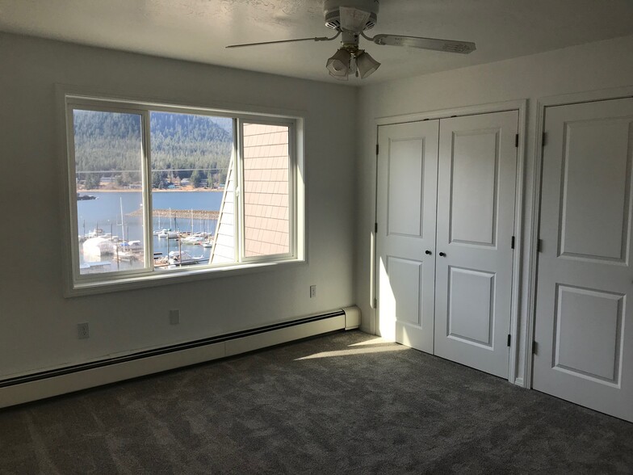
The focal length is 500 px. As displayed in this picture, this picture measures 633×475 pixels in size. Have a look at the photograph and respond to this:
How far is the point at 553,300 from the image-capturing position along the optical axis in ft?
11.8

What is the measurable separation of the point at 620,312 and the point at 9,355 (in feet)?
13.2

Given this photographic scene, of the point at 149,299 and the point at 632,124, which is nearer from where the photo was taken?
the point at 632,124

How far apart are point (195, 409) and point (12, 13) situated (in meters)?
2.61

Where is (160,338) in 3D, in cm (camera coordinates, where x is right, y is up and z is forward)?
(-124, -80, 398)

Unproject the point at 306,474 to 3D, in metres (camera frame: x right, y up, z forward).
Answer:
(-0.05, -1.24, 2.64)

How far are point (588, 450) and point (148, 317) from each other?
3.10m

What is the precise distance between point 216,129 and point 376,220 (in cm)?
175

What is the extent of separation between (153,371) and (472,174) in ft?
9.68

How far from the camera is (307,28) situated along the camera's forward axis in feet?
9.93

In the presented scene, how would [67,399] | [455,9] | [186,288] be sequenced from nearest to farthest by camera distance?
[455,9] → [67,399] → [186,288]

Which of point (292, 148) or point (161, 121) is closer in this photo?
point (161, 121)

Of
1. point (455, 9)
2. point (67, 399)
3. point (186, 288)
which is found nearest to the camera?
point (455, 9)

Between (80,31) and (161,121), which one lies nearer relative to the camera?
(80,31)

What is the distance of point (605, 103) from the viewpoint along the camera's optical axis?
3.26 metres

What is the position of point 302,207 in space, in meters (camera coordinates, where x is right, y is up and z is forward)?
(-0.13, 0.29, 4.79)

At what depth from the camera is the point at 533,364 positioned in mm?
3729

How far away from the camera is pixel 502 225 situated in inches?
153

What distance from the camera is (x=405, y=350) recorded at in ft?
15.1

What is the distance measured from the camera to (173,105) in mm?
3932

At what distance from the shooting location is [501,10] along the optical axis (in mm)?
2701

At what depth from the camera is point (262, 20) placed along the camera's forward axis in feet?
9.51

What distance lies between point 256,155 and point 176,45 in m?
1.32
